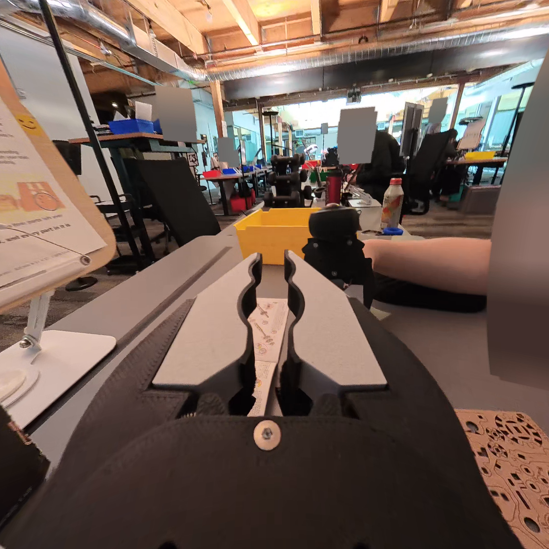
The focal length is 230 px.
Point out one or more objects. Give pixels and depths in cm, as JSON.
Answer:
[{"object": "white stand", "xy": [74, 356], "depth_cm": 32.4}, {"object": "sheet", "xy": [506, 464], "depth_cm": 18.6}, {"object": "yellow bin", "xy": [267, 237], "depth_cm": 54.3}]

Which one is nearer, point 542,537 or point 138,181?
point 542,537

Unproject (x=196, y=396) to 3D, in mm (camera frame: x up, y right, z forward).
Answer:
(-33, -21, 63)

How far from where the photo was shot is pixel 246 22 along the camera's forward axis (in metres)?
3.989

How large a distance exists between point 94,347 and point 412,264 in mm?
492

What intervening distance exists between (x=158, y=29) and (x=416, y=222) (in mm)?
5789

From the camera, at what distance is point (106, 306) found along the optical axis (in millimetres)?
449

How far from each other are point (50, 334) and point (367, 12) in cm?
649.7

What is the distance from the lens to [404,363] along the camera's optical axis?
69 mm

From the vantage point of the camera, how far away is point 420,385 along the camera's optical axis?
0.063 m

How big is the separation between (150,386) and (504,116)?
734.0 centimetres

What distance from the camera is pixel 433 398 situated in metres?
0.060

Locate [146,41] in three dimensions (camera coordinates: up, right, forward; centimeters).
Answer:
(377.2, -206.5, 376.9)

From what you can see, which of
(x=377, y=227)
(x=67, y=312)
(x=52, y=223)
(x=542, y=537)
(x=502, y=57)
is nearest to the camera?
(x=542, y=537)

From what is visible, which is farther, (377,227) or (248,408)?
(377,227)

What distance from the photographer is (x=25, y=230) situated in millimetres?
248

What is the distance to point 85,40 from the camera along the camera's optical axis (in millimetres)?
3891

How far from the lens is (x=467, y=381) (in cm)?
25.7
